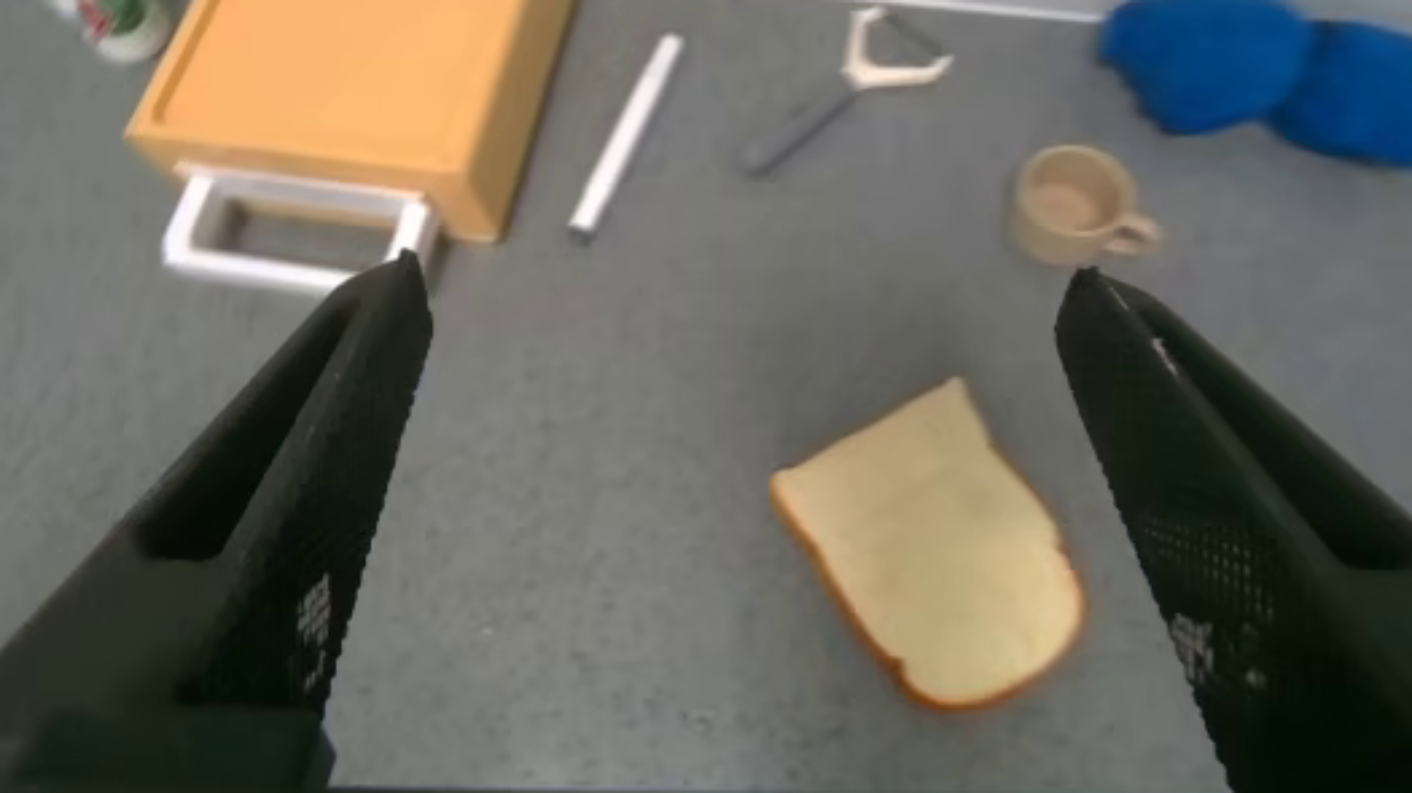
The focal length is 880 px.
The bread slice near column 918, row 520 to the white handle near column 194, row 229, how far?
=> 41.3 cm.
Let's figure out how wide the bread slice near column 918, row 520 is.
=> 10.3 cm.
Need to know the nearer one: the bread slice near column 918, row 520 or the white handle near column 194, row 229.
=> The bread slice.
